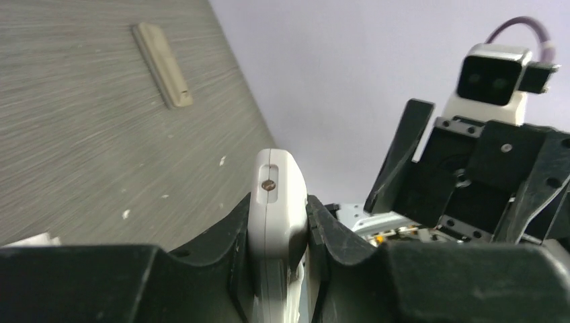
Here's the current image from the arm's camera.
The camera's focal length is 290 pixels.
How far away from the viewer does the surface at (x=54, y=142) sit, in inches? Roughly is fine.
Around 11 inches
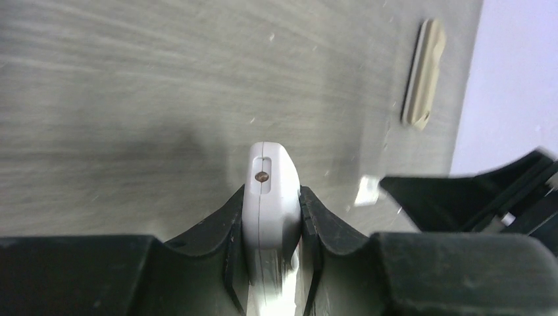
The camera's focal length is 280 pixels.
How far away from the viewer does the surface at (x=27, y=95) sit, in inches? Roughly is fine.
Around 4 inches
